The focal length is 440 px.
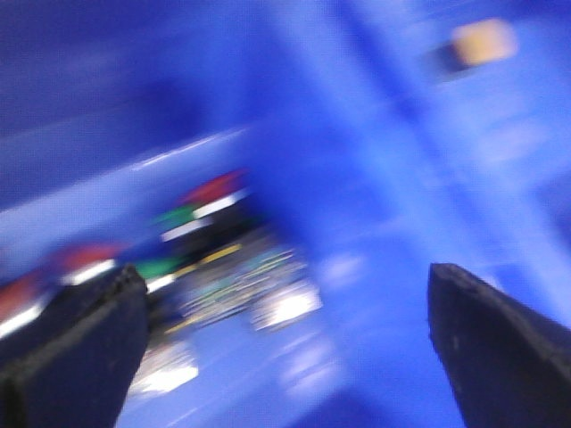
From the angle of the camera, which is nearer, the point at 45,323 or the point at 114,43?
the point at 45,323

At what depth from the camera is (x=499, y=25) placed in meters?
0.49

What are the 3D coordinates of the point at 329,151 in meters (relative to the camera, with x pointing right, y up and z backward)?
(0.023, 0.022, -0.228)

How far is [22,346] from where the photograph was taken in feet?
0.24

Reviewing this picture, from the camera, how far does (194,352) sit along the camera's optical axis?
0.944ft

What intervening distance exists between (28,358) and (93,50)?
206 millimetres

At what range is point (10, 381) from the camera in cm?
6.3

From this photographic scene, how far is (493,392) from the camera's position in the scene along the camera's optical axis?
3.16 inches

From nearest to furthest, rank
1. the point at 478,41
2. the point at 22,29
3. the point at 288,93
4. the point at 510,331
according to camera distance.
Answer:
the point at 510,331, the point at 22,29, the point at 288,93, the point at 478,41

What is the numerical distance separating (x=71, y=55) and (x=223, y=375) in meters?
0.22

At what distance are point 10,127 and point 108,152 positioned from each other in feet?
0.19

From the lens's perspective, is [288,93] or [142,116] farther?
[142,116]

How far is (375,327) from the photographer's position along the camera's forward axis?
27.8cm

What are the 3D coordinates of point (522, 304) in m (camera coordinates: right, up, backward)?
(0.043, -0.020, -0.080)

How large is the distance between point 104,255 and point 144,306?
188mm

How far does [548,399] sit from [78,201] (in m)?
0.28

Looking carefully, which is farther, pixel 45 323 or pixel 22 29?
pixel 22 29

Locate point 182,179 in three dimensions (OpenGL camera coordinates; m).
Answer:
(-0.074, 0.010, -0.312)

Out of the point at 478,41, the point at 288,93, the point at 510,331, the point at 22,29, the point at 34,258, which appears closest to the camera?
the point at 510,331

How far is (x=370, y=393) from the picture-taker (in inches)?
12.24

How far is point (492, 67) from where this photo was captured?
470 millimetres

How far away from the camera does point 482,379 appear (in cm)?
8.4

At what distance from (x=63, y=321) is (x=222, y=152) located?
252mm
